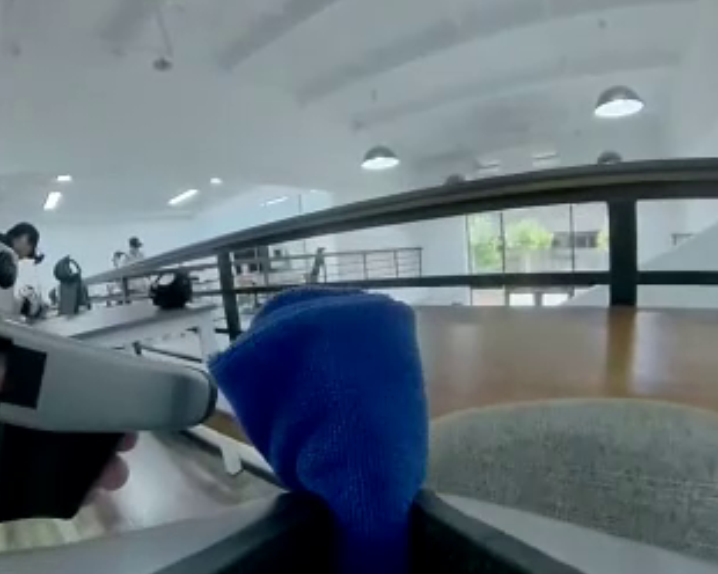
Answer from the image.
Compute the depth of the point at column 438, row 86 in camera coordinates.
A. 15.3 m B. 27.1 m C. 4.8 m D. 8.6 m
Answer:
C
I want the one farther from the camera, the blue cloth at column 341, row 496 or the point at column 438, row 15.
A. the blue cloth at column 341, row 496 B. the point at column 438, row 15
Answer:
B
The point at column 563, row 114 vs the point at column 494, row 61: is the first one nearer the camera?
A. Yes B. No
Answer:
B
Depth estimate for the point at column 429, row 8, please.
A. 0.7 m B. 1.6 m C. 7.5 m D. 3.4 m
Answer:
D
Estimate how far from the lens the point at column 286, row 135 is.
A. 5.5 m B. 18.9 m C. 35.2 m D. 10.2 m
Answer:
A
